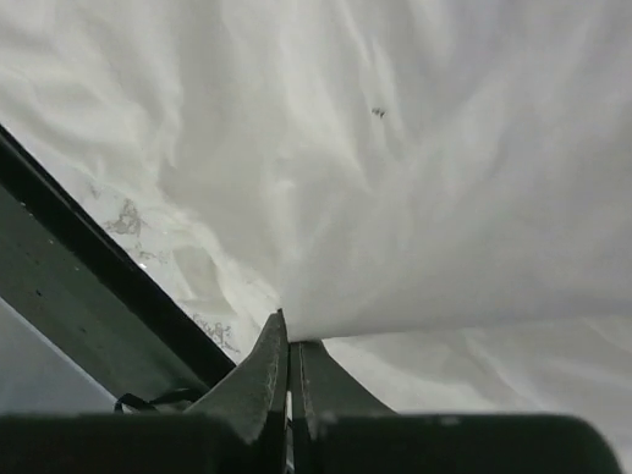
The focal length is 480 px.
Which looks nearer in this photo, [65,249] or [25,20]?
[25,20]

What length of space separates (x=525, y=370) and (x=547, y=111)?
0.105 meters

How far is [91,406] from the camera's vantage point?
39.4cm

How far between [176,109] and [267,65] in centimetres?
4.1

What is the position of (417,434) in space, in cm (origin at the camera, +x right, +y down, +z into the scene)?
(0.7, 1.4, 3.3)

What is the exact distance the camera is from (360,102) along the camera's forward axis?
0.477ft

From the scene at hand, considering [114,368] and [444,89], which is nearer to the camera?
[444,89]

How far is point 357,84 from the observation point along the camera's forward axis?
14.2 centimetres

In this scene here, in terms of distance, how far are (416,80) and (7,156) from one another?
20.7cm

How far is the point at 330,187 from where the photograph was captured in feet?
0.551

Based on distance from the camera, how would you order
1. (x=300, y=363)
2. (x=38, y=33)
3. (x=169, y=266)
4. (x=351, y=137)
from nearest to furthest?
(x=300, y=363) < (x=351, y=137) < (x=38, y=33) < (x=169, y=266)

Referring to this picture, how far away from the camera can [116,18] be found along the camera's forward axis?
0.160 m

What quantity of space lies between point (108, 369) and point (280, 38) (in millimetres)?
280

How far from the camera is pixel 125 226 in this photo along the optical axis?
229mm

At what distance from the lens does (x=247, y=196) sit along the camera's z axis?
0.182 metres

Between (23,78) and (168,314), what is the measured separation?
137mm

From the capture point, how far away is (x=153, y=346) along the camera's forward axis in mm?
288

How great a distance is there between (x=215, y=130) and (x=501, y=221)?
0.102 metres

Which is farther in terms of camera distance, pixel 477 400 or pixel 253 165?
pixel 477 400

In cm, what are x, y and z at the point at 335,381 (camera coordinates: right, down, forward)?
(0.4, 2.8, 9.1)

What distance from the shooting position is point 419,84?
0.135 metres

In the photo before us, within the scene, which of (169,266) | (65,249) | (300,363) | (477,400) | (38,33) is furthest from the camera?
(65,249)

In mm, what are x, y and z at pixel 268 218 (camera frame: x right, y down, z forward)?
(-18, -7, 183)
